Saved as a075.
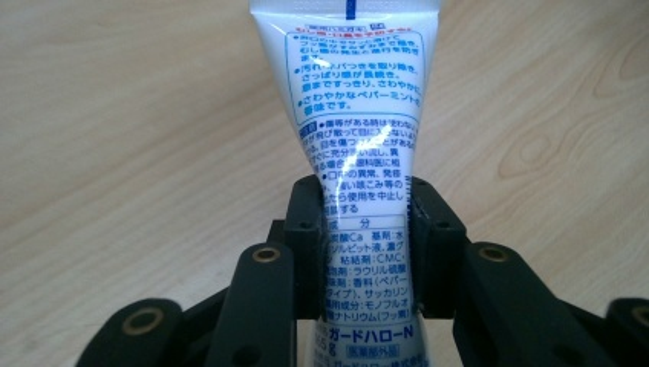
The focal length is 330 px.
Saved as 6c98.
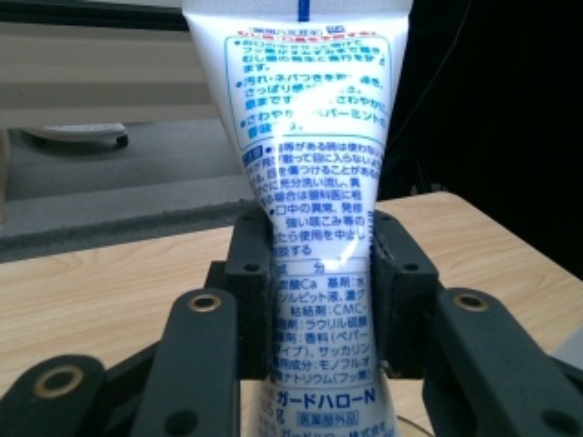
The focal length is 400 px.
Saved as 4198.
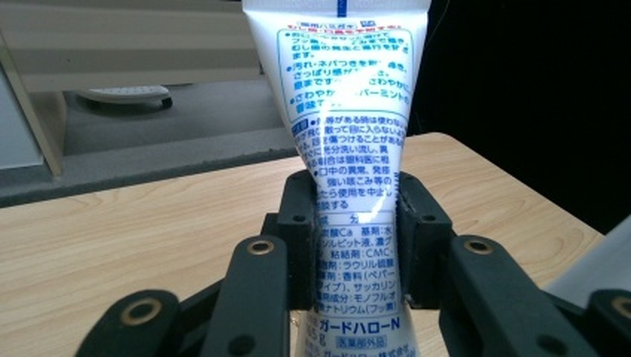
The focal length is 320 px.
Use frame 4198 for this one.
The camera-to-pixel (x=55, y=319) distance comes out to 0.220 m.
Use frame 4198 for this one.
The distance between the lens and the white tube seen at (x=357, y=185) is 0.090 m.
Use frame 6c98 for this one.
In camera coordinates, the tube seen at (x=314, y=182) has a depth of 0.092 m.
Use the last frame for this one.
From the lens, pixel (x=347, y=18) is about 0.096 m away.
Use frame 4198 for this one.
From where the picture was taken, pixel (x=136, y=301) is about 0.060 m away.
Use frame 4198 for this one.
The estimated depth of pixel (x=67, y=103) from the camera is 1.488 m.
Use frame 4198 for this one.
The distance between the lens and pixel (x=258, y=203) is 0.340 m.
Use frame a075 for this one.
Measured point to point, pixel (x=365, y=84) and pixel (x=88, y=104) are 0.182 m apart.
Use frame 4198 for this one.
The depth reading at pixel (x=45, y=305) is 0.226 m.
